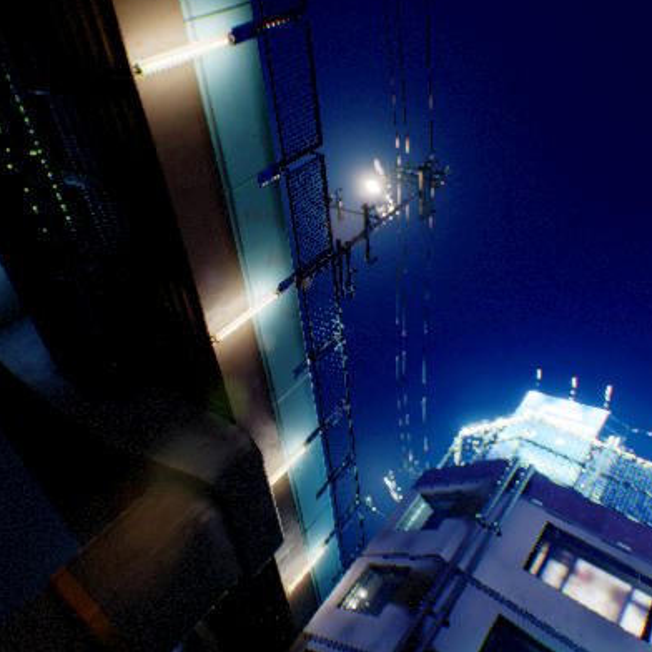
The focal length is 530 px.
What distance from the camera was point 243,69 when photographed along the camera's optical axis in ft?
29.2

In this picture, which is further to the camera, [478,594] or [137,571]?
[478,594]

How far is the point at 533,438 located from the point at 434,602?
7709 millimetres

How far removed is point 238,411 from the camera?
1198 centimetres

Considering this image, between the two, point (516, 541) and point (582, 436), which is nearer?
point (516, 541)

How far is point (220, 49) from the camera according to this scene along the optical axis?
8.37m

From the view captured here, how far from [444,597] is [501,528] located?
2579 millimetres

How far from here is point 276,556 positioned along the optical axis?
1567 centimetres

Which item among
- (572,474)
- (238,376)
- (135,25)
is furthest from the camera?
(572,474)

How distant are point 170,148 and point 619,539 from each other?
47.7 ft

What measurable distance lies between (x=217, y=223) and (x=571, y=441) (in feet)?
48.7

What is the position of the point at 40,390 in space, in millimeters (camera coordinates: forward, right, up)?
(13470, -7502, -1664)

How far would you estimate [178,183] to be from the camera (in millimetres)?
8653

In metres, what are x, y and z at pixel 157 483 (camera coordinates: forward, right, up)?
(11.58, -3.76, -3.44)

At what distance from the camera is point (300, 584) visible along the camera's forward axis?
17554mm

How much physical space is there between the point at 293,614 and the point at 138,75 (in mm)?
16893

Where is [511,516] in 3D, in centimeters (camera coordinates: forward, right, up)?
(1532, 504, -524)

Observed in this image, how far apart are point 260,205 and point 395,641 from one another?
418 inches

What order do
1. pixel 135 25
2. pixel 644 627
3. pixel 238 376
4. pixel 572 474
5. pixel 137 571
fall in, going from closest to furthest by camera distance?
pixel 135 25, pixel 137 571, pixel 238 376, pixel 644 627, pixel 572 474

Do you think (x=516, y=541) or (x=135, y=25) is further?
(x=516, y=541)

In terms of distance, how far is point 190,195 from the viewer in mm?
8925

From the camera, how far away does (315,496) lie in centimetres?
1628

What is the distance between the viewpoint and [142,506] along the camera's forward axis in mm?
11120
